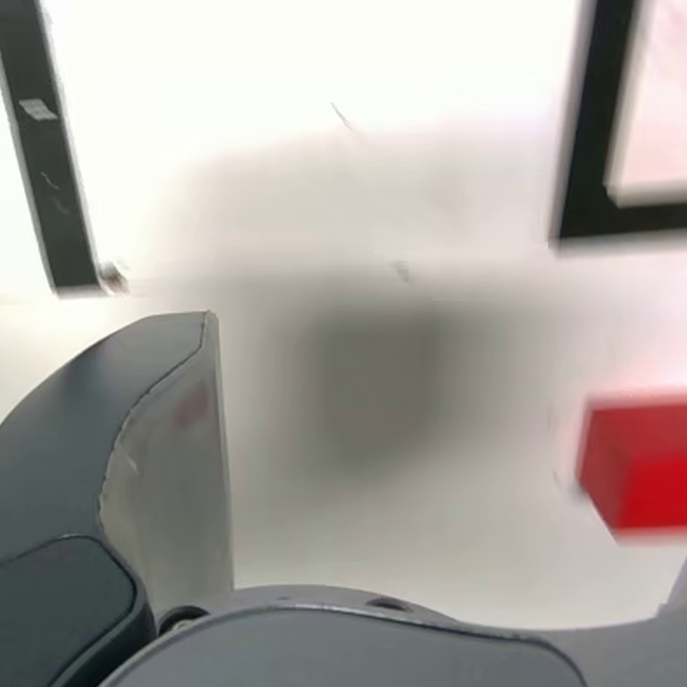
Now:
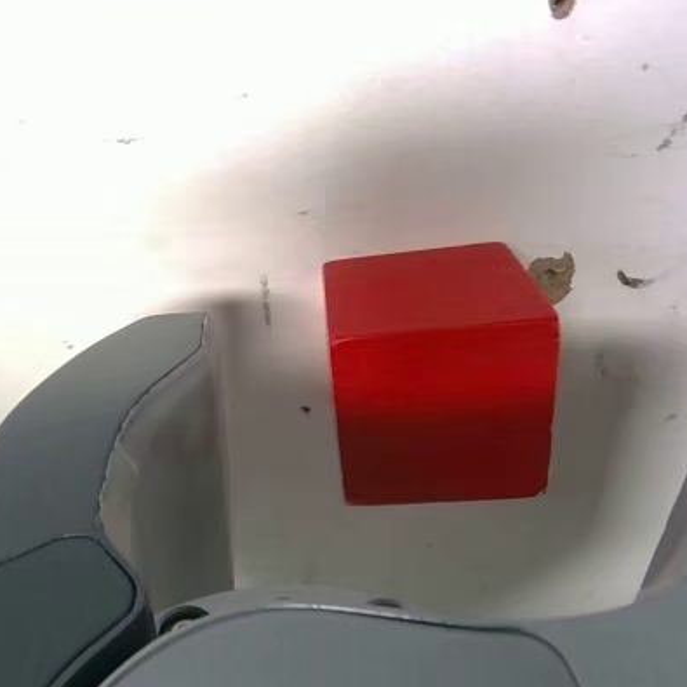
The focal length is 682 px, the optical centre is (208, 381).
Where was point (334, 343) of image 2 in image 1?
[637, 461]
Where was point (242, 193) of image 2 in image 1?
[555, 367]
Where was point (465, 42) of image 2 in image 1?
out of view
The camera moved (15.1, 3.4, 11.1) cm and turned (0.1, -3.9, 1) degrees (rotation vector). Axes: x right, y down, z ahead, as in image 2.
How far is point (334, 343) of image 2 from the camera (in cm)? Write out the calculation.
Match in image 1: (637, 461)
Lens distortion: small
Without the rotation = (637, 461) rotated by (-0.1, 3.9, -1) degrees = (706, 458)
Parallax in x = 706 − 334 = 372 px
Pixels from centre = 706 − 208 = 498 px
Depth = (focal length × move right − pixels from centre × move ahead) / parallax = (682 × 15.1 − 498 × 11.1) / 372 = (10298.2 − 5527.8) / 372 = 4770.4 / 372 = 12.8 cm
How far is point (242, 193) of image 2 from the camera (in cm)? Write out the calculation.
Match in image 1: (555, 367)
Lens distortion: small
Without the rotation = (555, 367) rotated by (-0.1, 3.9, -1) degrees = (615, 361)
Parallax in x = 615 − 242 = 373 px
Pixels from centre = 615 − 208 = 407 px
Depth = (focal length × move right − pixels from centre × move ahead) / parallax = (682 × 15.1 − 407 × 11.1) / 373 = (10298.2 − 4517.7) / 373 = 5780.5 / 373 = 15.5 cm
